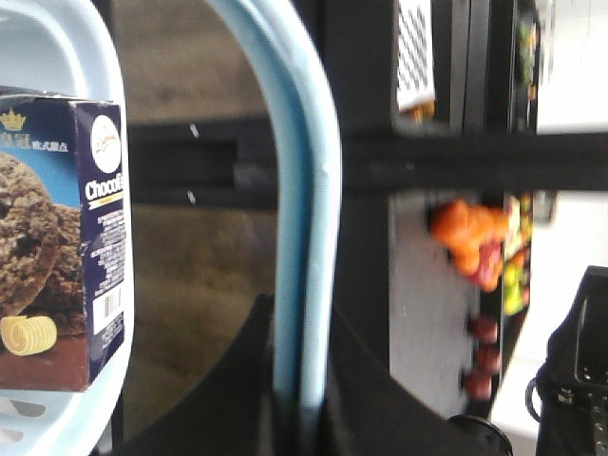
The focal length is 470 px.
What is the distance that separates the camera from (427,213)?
101.2cm

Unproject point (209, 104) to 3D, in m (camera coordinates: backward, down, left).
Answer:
(-0.854, -0.186, 0.151)

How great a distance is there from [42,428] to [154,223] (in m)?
0.734

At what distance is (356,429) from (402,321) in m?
0.853

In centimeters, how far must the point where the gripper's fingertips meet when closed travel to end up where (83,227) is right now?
11.5

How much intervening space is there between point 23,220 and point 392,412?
0.175 m

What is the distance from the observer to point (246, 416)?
0.067m

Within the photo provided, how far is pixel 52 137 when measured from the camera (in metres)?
0.186

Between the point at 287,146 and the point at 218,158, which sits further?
the point at 218,158

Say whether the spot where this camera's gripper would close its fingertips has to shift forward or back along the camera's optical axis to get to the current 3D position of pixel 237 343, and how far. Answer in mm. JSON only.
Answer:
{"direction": "back", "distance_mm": 30}

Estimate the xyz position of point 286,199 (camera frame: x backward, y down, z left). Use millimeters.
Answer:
(-81, -1, 1)

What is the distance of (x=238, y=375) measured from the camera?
0.079m

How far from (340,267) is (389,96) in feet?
0.806

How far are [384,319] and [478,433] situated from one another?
0.211 metres

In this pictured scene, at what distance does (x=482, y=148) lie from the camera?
59.5cm

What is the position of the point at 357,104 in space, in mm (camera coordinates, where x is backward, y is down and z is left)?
(-647, -141, -90)

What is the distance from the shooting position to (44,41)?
0.196 meters

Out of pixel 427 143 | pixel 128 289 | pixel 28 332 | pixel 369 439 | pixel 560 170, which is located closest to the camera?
pixel 369 439

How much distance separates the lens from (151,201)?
94.2cm

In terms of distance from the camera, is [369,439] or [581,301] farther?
[581,301]

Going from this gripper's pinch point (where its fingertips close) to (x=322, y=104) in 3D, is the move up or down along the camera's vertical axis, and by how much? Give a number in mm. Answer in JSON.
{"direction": "up", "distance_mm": 47}

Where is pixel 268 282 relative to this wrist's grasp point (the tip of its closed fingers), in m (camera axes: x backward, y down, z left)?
(-0.740, 0.109, 0.045)

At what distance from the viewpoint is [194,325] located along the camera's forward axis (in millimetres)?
902

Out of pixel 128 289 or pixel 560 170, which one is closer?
pixel 128 289

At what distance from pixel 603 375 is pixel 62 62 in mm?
351

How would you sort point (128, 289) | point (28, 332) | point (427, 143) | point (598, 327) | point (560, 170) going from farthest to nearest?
1. point (427, 143)
2. point (560, 170)
3. point (598, 327)
4. point (128, 289)
5. point (28, 332)

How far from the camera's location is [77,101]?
18.8cm
